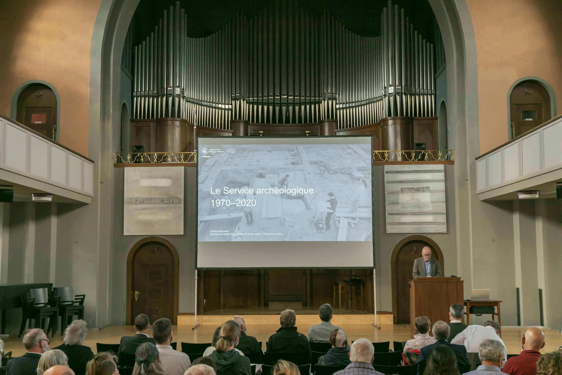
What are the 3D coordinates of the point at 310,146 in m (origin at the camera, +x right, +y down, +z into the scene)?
(0.64, -0.88, 11.77)

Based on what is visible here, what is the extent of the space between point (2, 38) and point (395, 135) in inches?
377

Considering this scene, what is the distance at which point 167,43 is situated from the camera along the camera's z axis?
14352 mm

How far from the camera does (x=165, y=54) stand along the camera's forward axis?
14266 millimetres

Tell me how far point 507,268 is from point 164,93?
9.25 m

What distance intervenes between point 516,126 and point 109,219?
9.34m

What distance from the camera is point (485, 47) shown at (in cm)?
1208

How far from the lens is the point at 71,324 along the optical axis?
4.86 metres

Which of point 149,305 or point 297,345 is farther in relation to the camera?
point 149,305

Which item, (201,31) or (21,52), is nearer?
(21,52)

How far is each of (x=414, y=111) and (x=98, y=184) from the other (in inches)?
318

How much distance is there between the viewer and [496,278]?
459 inches

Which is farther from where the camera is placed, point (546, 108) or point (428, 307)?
point (546, 108)

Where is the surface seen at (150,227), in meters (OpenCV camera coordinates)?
(-2.98, 0.91, 12.34)

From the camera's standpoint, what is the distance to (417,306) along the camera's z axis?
28.9ft

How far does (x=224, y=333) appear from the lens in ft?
14.4

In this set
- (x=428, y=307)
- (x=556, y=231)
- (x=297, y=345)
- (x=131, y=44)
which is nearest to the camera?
(x=297, y=345)

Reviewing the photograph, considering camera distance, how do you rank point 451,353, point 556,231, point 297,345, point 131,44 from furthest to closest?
1. point 131,44
2. point 556,231
3. point 297,345
4. point 451,353

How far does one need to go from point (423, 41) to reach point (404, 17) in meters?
0.85

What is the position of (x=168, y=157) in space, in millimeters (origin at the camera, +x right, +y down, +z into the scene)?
(-2642, -702, 12766)

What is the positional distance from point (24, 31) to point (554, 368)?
1254cm

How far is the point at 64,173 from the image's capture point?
10664 mm

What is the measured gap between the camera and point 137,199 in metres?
12.4
